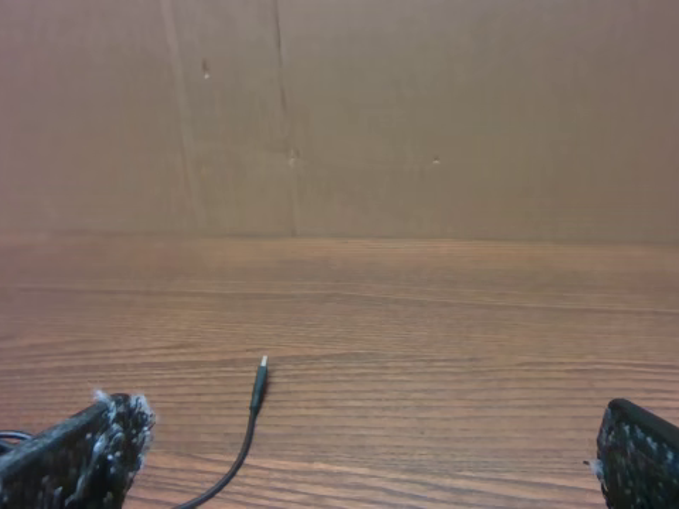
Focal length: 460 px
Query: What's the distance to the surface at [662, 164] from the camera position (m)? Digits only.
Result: 0.537
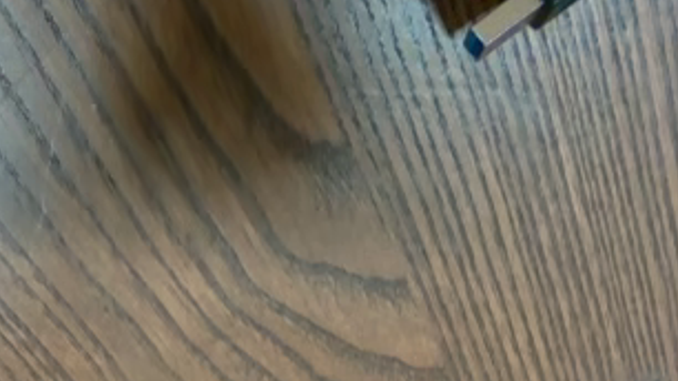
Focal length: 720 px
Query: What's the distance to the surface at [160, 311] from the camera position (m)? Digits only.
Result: 0.158
